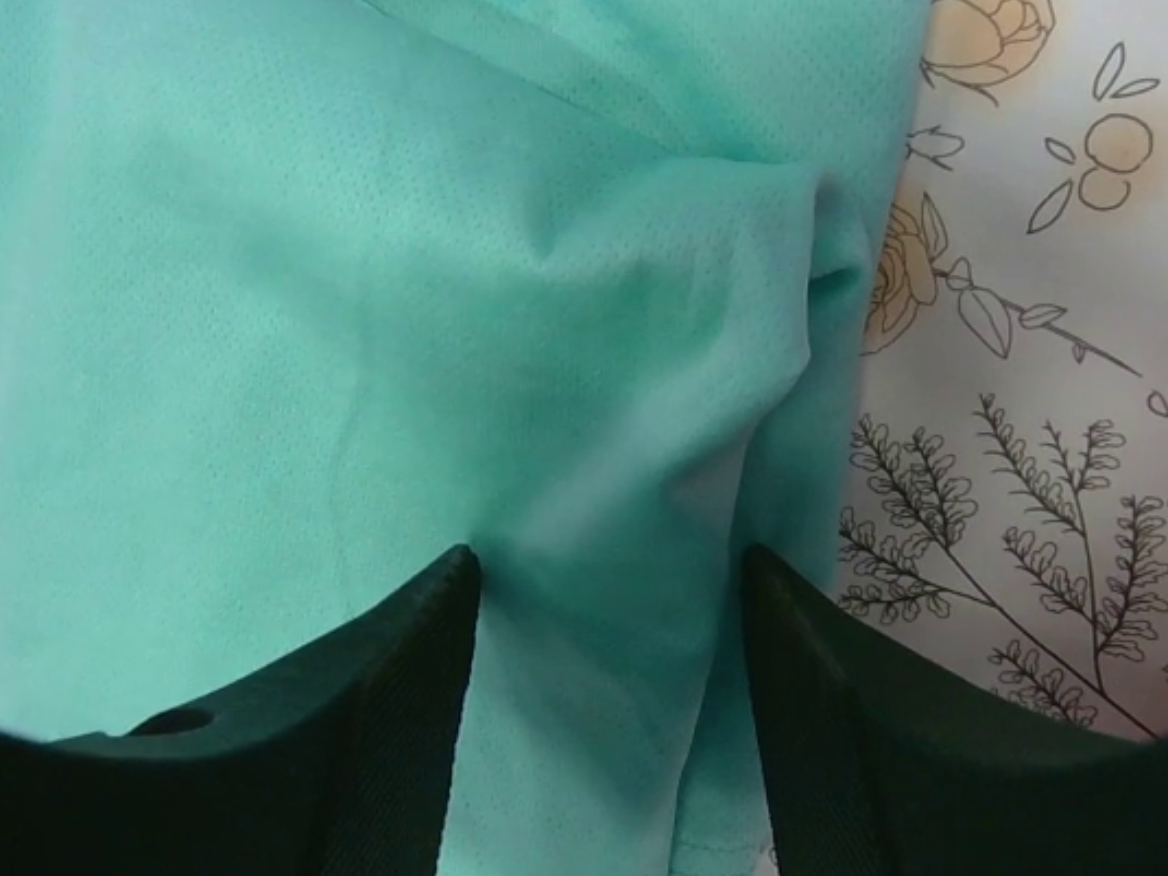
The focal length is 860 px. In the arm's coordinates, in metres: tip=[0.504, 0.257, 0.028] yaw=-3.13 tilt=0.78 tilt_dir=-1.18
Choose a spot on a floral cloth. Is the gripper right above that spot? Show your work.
Floral cloth: at (1079, 514)
Where the gripper would land: (608, 563)
Gap right in the picture ≈ 0.074 m
Gap up in the picture ≈ 0.012 m
Picture right, in the arm's axes = (cos(yaw), sin(yaw)) = (cos(-3.13), sin(-3.13)) = (-1.000, -0.012)
Picture up, in the arm's axes = (-sin(yaw), cos(yaw)) = (0.012, -1.000)
Move = gap right × picture right + gap up × picture up = 0.074 × (-1.000, -0.012) + 0.012 × (0.012, -1.000) = (-0.074, -0.013) m
Target = tip + move = (0.504, 0.257) + (-0.074, -0.013) = (0.430, 0.244) m
Distance to move = √((-0.074)² + (-0.013)²) = 0.075 m
Lined up (within 0.02 m)? 0.075 ≥ 0.02, so no
